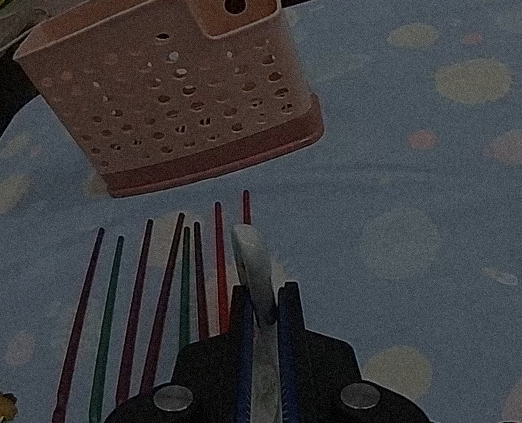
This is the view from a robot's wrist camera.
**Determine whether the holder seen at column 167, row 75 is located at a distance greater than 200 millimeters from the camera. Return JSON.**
{"answer": true}

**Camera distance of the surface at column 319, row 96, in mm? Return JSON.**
{"answer_mm": 393}

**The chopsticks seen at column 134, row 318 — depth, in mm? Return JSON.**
{"answer_mm": 305}

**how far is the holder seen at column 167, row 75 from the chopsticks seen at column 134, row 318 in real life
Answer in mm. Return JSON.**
{"answer_mm": 158}

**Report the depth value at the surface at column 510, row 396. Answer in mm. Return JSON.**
{"answer_mm": 200}

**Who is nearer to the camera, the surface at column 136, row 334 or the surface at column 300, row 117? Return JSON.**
{"answer": "surface at column 136, row 334"}

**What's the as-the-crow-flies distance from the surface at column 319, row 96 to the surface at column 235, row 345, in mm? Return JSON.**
{"answer_mm": 328}

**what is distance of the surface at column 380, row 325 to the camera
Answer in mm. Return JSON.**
{"answer_mm": 249}

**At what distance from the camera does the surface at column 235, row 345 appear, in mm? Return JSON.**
{"answer_mm": 91}

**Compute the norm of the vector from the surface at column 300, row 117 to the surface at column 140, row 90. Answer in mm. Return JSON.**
{"answer_mm": 115}

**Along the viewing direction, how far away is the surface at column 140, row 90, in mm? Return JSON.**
{"answer_mm": 318}

